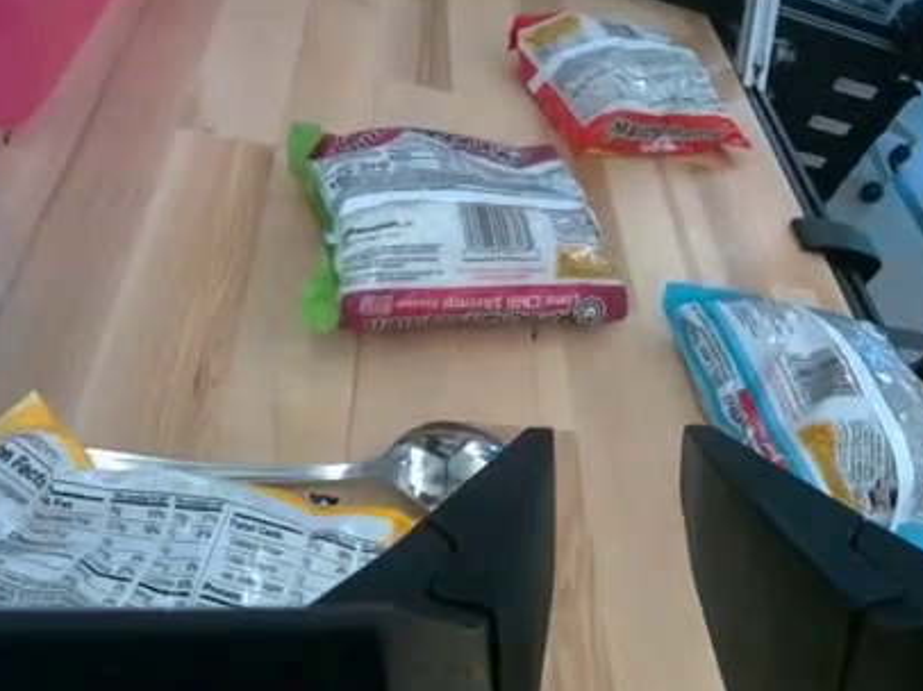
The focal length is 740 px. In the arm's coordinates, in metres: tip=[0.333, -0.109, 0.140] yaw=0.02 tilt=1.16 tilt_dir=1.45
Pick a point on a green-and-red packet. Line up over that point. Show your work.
Green-and-red packet: pixel (455, 235)
Going straight down, the gripper lands: below the picture
Offset right in the picture ≈ -0.023 m
Offset up in the picture ≈ 0.171 m
Picture right, in the arm's axes = (cos(yaw), sin(yaw)) = (cos(0.02), sin(0.02)) = (1.000, 0.020)
Picture up, in the arm's axes = (-sin(yaw), cos(yaw)) = (-0.020, 1.000)
Move = offset right × picture right + offset up × picture up = -0.023 × (1.000, 0.020) + 0.171 × (-0.020, 1.000) = (-0.026, 0.171) m
New position = tip + move = (0.333, -0.109) + (-0.026, 0.171) = (0.307, 0.062) m
Distance to move = √((-0.026)² + 0.171²) = 0.173 m
Lined up already (within 0.02 m)? 0.173 ≥ 0.02, so no
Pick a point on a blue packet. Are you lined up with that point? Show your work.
Blue packet: pixel (828, 408)
Going straight down, the gripper lands: below the picture
Offset right in the picture ≈ 0.137 m
Offset up in the picture ≈ 0.126 m
Picture right, in the arm's axes = (cos(yaw), sin(yaw)) = (cos(0.02), sin(0.02)) = (1.000, 0.020)
Picture up, in the arm's axes = (-sin(yaw), cos(yaw)) = (-0.020, 1.000)
Move = offset right × picture right + offset up × picture up = 0.137 × (1.000, 0.020) + 0.126 × (-0.020, 1.000) = (0.134, 0.129) m
New position = tip + move = (0.333, -0.109) + (0.134, 0.129) = (0.467, 0.020) m
Distance to move = √(0.134² + 0.129²) = 0.186 m
Lined up (within 0.02 m)? 0.186 ≥ 0.02, so no
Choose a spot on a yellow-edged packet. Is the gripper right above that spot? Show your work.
Yellow-edged packet: pixel (105, 519)
Going straight down, the gripper lands: below the picture
Offset right in the picture ≈ -0.098 m
Offset up in the picture ≈ 0.035 m
Picture right, in the arm's axes = (cos(yaw), sin(yaw)) = (cos(0.02), sin(0.02)) = (1.000, 0.020)
Picture up, in the arm's axes = (-sin(yaw), cos(yaw)) = (-0.020, 1.000)
Move = offset right × picture right + offset up × picture up = -0.098 × (1.000, 0.020) + 0.035 × (-0.020, 1.000) = (-0.099, 0.033) m
New position = tip + move = (0.333, -0.109) + (-0.099, 0.033) = (0.234, -0.076) m
Distance to move = √((-0.099)² + 0.033²) = 0.104 m
Lined up (within 0.02 m)? 0.104 ≥ 0.02, so no
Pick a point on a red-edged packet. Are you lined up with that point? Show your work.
Red-edged packet: pixel (621, 82)
Going straight down, the gripper lands: below the picture
Offset right in the picture ≈ 0.058 m
Offset up in the picture ≈ 0.350 m
Picture right, in the arm's axes = (cos(yaw), sin(yaw)) = (cos(0.02), sin(0.02)) = (1.000, 0.020)
Picture up, in the arm's axes = (-sin(yaw), cos(yaw)) = (-0.020, 1.000)
Move = offset right × picture right + offset up × picture up = 0.058 × (1.000, 0.020) + 0.350 × (-0.020, 1.000) = (0.051, 0.351) m
New position = tip + move = (0.333, -0.109) + (0.051, 0.351) = (0.384, 0.242) m
Distance to move = √(0.051² + 0.351²) = 0.355 m
Lined up (within 0.02 m)? 0.355 ≥ 0.02, so no
